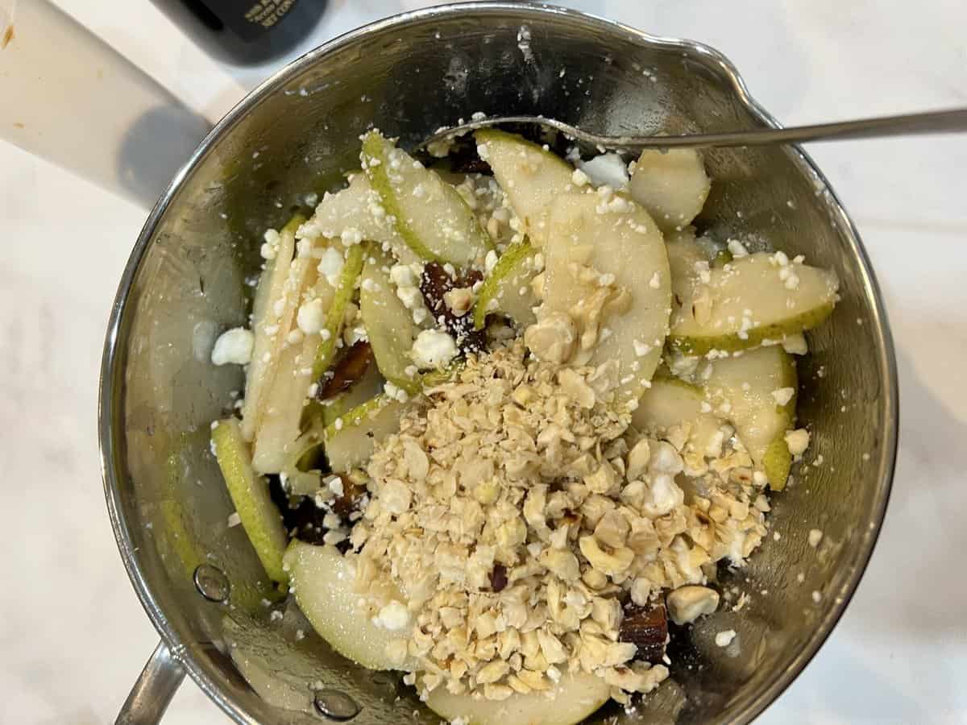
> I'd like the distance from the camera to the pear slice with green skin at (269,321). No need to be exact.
0.26 m
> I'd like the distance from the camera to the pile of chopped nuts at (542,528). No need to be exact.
0.23 m
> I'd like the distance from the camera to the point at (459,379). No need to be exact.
0.25 m
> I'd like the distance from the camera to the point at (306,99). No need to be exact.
0.25 m
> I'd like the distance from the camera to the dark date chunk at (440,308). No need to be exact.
0.25 m
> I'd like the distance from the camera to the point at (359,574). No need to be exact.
0.24 m
